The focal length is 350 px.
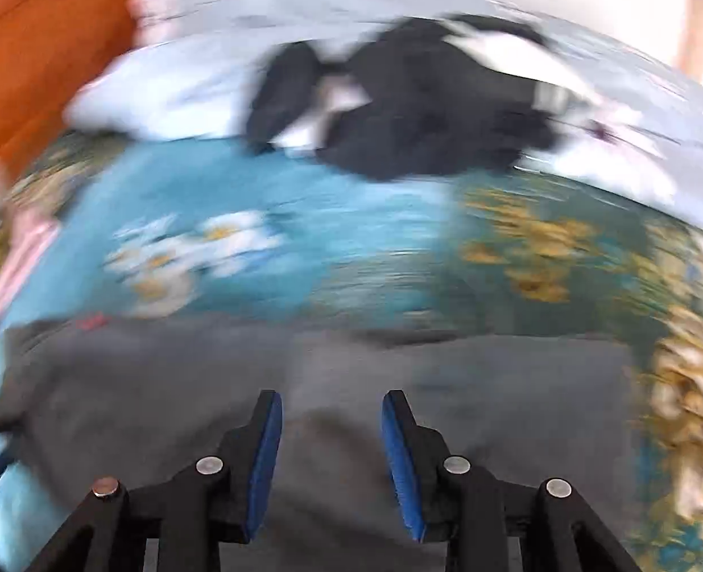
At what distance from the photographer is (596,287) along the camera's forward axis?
9.76 inches

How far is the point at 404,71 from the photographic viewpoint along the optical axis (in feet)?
1.08

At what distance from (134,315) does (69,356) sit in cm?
8.2

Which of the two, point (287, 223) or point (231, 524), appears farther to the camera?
point (287, 223)

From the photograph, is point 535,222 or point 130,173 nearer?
point 535,222

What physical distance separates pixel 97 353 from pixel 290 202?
23.1 centimetres

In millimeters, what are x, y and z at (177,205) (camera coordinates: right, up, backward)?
(-206, 99, -374)

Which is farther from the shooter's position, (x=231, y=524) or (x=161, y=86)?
(x=161, y=86)

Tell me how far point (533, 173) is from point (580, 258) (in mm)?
116

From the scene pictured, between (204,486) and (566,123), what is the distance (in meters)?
0.41

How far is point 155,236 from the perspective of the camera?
1.150 ft

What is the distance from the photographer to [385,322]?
10.06 inches

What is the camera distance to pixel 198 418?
20.4 centimetres

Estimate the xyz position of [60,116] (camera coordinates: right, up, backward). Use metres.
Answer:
(-0.863, 0.542, -0.689)

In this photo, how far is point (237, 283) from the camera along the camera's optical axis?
0.964 feet

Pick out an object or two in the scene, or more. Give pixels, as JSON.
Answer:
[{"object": "grey sweatpants", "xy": [445, 391]}, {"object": "pale blue floral quilt", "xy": [672, 124]}]

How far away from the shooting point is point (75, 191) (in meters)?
0.46

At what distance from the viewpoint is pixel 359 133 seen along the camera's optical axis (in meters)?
0.34
